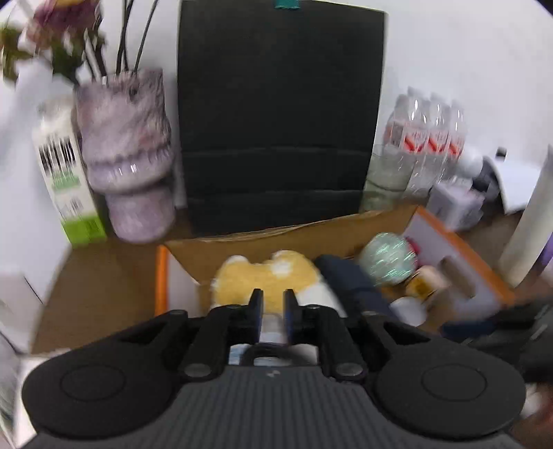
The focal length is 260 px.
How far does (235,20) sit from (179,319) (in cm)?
29.8

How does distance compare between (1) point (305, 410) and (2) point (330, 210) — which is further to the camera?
(2) point (330, 210)

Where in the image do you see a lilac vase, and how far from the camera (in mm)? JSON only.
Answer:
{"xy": [128, 149], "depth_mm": 257}

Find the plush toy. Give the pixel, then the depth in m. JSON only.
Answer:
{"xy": [266, 273], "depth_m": 0.231}

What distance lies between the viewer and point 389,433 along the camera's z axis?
1.42 inches

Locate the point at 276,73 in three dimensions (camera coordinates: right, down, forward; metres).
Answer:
(0.001, -0.183, 0.258)

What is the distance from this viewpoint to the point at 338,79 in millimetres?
269

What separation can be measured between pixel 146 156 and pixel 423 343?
12.67 inches

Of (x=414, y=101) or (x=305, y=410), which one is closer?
(x=305, y=410)

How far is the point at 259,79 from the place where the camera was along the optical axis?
0.851 ft

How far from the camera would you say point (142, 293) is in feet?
0.903

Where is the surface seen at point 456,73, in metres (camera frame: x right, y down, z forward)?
(0.376, -0.332, 0.363)

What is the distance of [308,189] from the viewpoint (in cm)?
35.4

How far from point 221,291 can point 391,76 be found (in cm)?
44.0

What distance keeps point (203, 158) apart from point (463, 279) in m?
0.351

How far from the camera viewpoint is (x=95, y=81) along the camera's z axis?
0.647 ft

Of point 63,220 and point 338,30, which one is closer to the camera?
point 338,30

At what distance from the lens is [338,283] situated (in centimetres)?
23.4

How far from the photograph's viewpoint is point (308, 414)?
4.4 cm
